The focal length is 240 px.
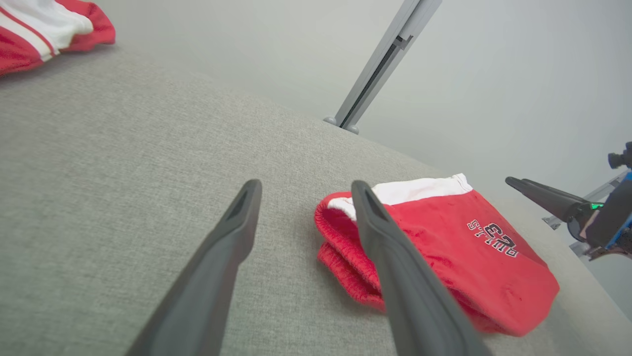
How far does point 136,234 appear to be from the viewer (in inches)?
5.55

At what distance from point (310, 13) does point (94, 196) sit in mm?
521

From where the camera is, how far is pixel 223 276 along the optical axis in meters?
0.07

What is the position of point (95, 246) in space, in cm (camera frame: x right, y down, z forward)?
(-12.1, 4.1, 12.8)

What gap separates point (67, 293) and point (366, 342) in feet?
0.55

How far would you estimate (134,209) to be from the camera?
0.491ft

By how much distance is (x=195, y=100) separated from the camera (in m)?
0.26

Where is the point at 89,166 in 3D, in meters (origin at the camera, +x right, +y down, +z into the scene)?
(-0.151, -0.003, 0.156)

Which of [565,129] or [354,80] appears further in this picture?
[565,129]

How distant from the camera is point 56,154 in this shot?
15.3 cm

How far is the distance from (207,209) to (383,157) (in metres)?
0.27

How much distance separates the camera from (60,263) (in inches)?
4.57

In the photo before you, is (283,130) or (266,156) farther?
(283,130)

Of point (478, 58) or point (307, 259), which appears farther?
point (478, 58)

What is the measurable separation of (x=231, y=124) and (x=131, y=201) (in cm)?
12.9

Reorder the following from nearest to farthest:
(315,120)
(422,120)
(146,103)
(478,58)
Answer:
1. (146,103)
2. (315,120)
3. (478,58)
4. (422,120)

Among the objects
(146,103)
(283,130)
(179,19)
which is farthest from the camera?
(179,19)

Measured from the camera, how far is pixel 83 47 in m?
0.24

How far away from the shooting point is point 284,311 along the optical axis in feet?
0.48

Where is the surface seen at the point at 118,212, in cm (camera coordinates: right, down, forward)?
(-12.1, 2.5, 14.5)

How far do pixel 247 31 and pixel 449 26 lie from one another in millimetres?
455

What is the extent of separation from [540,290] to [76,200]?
38.7cm

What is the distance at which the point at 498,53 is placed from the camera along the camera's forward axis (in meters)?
0.58
